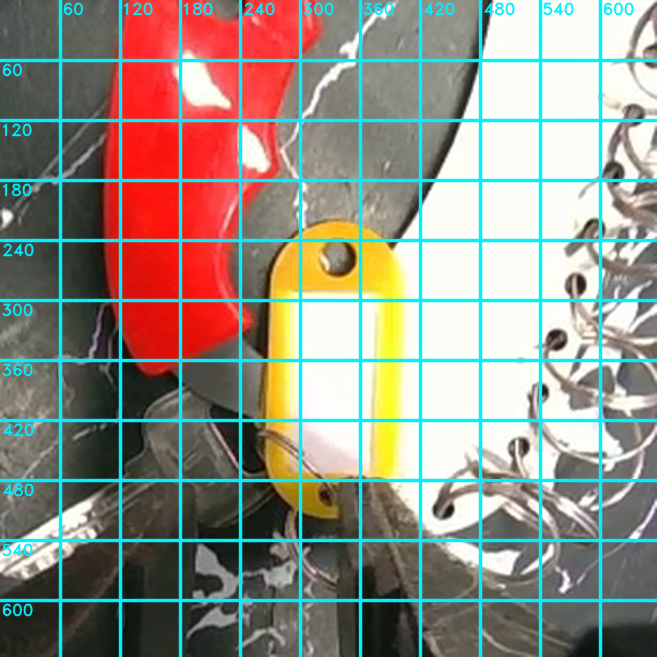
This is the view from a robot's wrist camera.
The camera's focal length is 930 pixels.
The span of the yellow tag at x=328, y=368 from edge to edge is 23 mm.
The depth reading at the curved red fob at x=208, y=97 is 140 mm.
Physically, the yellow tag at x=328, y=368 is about 49 mm in length.
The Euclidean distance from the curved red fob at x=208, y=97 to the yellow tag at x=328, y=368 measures 46 mm.
